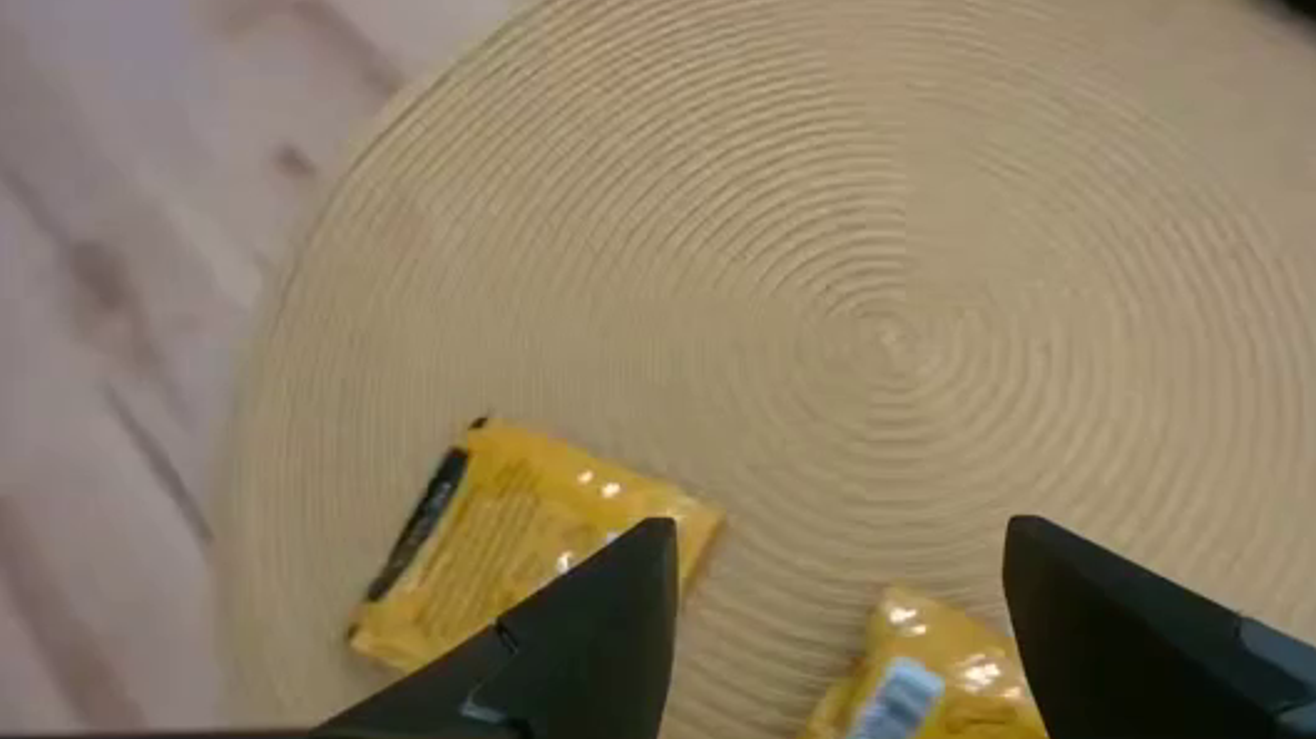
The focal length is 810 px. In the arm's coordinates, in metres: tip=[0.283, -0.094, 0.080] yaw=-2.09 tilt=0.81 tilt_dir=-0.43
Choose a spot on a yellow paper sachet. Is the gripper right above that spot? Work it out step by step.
Yellow paper sachet: pixel (528, 501)
Spot straight below the gripper: (862, 664)
Gap right in the image ≈ -0.082 m
Gap up in the image ≈ 0.041 m
Image right, in the arm's axes = (cos(yaw), sin(yaw)) = (cos(-2.09), sin(-2.09)) = (-0.496, -0.868)
Image up, in the arm's axes = (-sin(yaw), cos(yaw)) = (0.868, -0.496)
Move = gap right · image right + gap up · image up = -0.082 · (-0.496, -0.868) + 0.041 · (0.868, -0.496) = (0.076, 0.051) m
Target = tip + move = (0.283, -0.094) + (0.076, 0.051) = (0.359, -0.043) m
Length of the move = √(0.076² + 0.051²) = 0.092 m
Lined up (within 0.02 m)? 0.092 ≥ 0.02, so no
